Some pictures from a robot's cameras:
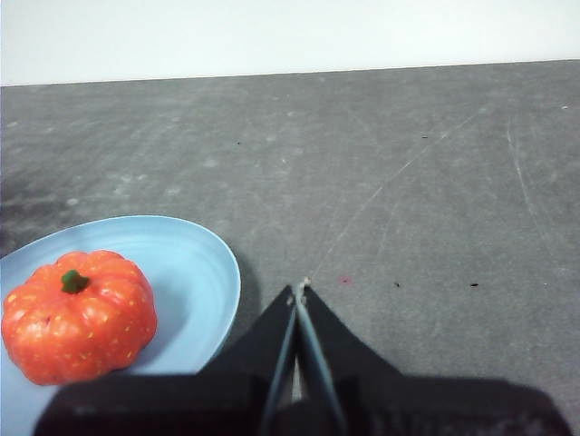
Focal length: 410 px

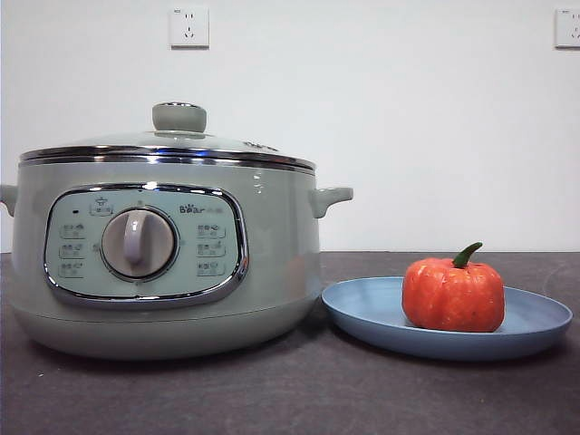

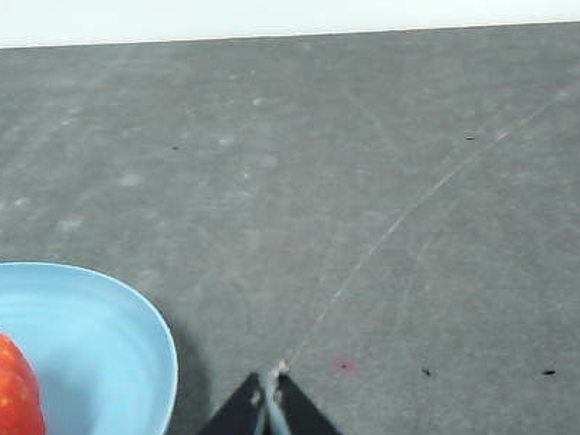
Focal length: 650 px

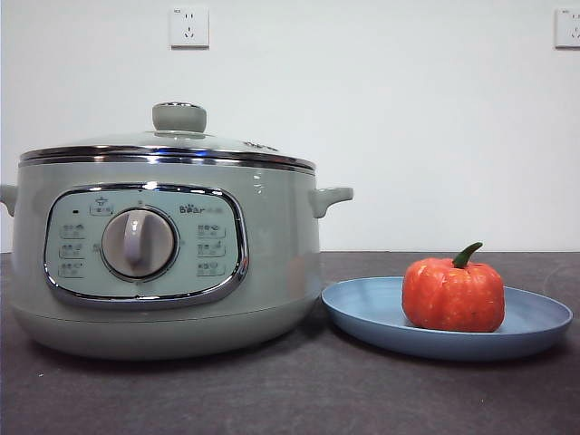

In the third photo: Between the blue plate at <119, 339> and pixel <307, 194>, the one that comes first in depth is the blue plate at <119, 339>.
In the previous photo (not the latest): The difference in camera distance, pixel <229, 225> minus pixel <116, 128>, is -5.5 inches.
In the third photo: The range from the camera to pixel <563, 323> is 12.4 inches.
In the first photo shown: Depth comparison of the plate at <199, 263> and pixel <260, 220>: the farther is pixel <260, 220>.
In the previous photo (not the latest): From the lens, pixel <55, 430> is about 10.6 inches away.
